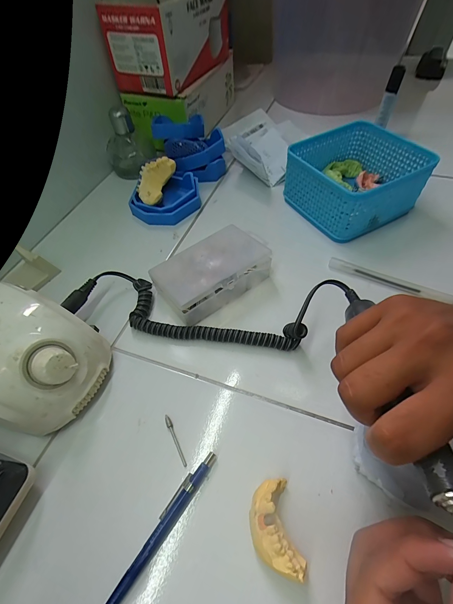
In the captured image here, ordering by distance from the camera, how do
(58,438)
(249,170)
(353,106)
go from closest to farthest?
(58,438), (249,170), (353,106)

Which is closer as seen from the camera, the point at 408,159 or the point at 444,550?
the point at 444,550

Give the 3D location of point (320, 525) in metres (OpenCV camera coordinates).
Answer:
(0.068, 0.161, 0.178)

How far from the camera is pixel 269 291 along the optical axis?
1.052 feet

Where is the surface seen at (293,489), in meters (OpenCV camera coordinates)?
(0.052, 0.144, 0.193)

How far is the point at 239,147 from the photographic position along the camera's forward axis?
42.1 cm

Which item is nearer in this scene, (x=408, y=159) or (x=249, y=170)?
(x=408, y=159)

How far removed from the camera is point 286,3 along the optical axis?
585 millimetres

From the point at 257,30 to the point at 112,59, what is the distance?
0.429 meters

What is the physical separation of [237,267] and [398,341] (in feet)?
0.581

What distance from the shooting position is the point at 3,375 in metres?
0.196

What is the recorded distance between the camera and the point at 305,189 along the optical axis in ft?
1.209

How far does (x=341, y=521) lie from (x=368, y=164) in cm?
43.8

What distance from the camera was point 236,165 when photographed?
483 millimetres

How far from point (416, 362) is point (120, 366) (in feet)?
0.799

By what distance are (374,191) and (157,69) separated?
339 millimetres

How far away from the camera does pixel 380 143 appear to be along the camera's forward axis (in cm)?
39.9

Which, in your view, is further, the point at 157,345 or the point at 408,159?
the point at 408,159

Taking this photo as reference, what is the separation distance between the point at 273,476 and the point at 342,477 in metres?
0.052

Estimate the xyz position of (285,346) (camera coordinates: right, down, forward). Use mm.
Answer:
(57, 46, 263)

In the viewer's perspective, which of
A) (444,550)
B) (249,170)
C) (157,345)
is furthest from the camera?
(249,170)

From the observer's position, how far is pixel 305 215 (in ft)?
1.266

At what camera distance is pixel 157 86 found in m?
0.444
